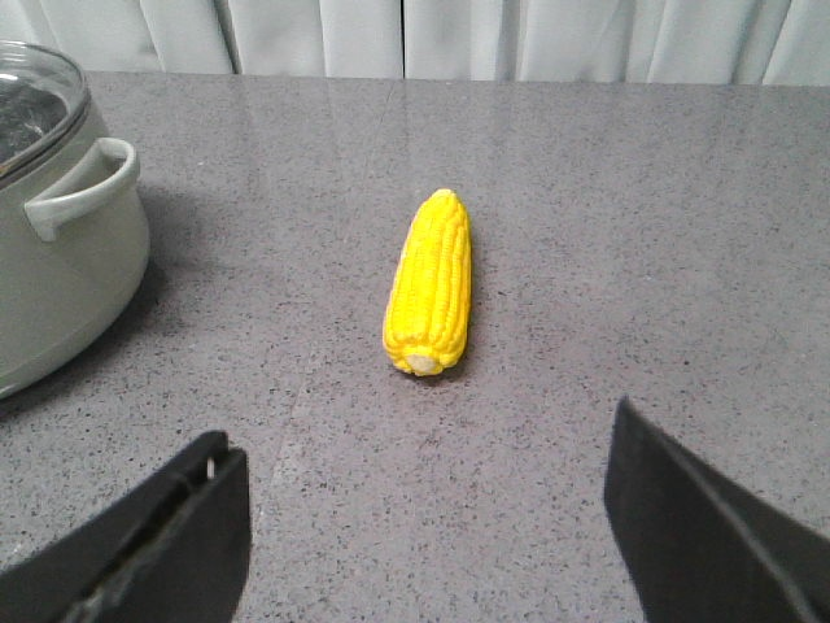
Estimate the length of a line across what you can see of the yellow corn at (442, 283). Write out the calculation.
True span: about 4.9 cm
Edge pixels: (394, 278), (470, 286)
Span in pixels = sqrt((470 - 394)^2 + (286 - 278)^2) = 76 px
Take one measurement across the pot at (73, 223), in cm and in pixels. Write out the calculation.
True span: about 18.6 cm
Edge pixels: (74, 62), (74, 354)
Span in pixels = 354 - 62 = 292 px
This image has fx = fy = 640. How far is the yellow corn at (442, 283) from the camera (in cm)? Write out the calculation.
Depth = focal length * true span / span in pixels = 640 * 4.9 / 76 = 41.3 cm
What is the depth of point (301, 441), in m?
0.363
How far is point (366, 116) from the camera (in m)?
0.658
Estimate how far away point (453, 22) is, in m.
0.683
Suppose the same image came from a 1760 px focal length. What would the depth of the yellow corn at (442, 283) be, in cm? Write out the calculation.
Depth = focal length * true span / span in pixels = 1760 * 4.9 / 76 = 113.5 cm
